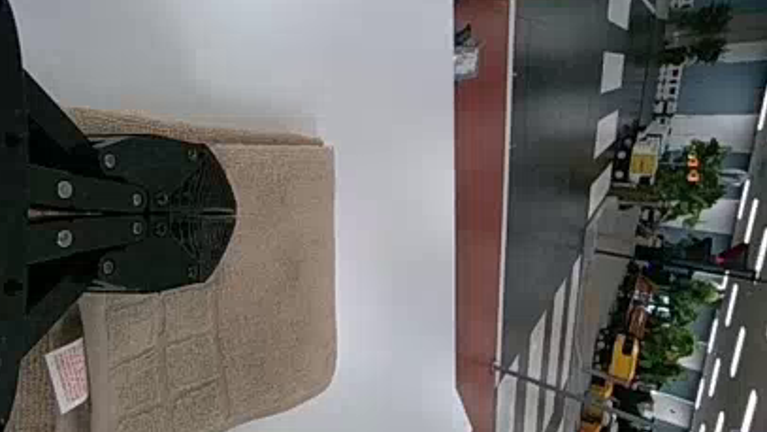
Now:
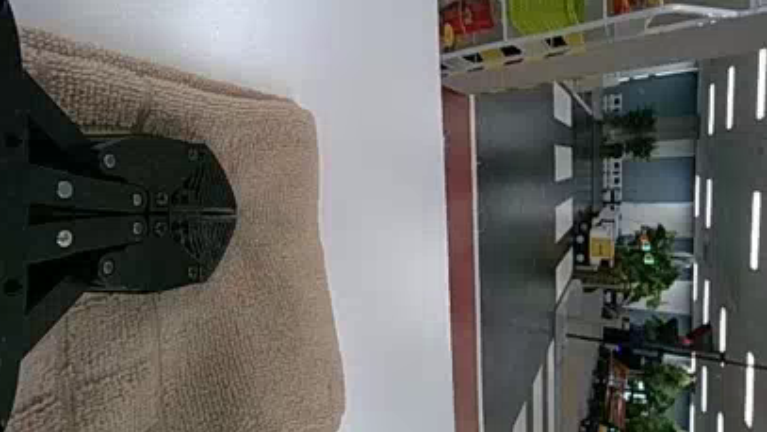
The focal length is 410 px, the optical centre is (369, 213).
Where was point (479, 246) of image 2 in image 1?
[510, 162]
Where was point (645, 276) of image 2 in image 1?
[686, 194]
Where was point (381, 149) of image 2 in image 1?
[385, 94]
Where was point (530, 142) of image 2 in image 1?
[576, 49]
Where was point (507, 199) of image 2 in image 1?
[545, 112]
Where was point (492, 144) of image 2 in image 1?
[532, 53]
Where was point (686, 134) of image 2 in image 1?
[765, 35]
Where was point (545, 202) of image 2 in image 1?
[586, 116]
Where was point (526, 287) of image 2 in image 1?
[557, 204]
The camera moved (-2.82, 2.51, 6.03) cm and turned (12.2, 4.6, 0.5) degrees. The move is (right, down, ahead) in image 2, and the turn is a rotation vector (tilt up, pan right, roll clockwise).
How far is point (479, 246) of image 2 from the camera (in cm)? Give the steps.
Match in image 1: (510, 162)
Lens distortion: small
Corrected for the turn = (510, 162) rotated by (-12.2, -4.6, -0.5) degrees = (473, 249)
Shift in x = 473 - 479 = -6 px, too small to triangulate
Depth by eye ~ 325.0 cm
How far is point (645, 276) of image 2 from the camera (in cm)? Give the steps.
Match in image 1: (686, 194)
Lens distortion: small
Corrected for the turn = (686, 194) rotated by (-12.2, -4.6, -0.5) degrees = (640, 278)
Shift in x = 640 - 645 = -5 px, too small to triangulate
Depth by eye ~ 782.3 cm
